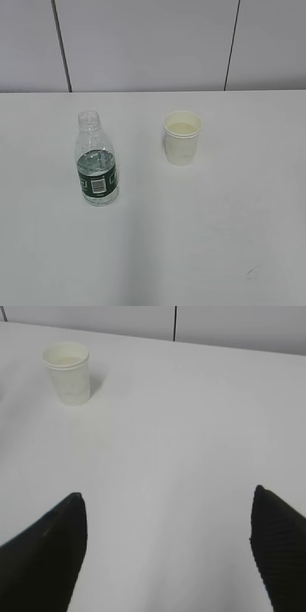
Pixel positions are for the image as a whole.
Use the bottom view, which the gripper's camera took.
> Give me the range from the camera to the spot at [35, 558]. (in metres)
0.081
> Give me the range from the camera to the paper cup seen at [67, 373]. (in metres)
0.464
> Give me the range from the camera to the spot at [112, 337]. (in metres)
0.676
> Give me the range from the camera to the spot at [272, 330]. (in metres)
0.676
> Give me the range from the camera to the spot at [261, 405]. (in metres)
0.536
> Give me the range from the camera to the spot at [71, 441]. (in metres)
0.472
